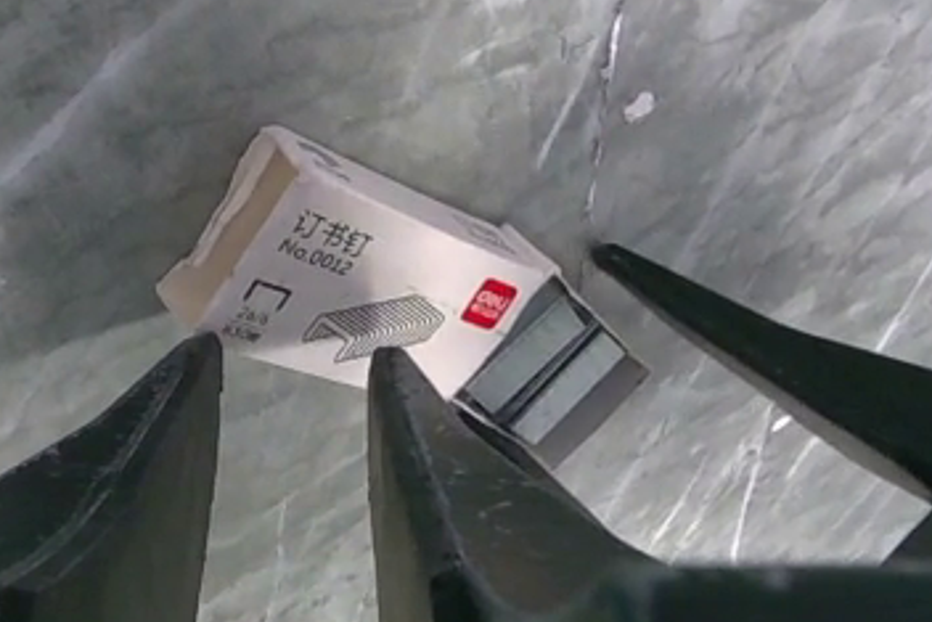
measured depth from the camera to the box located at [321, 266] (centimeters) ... 15
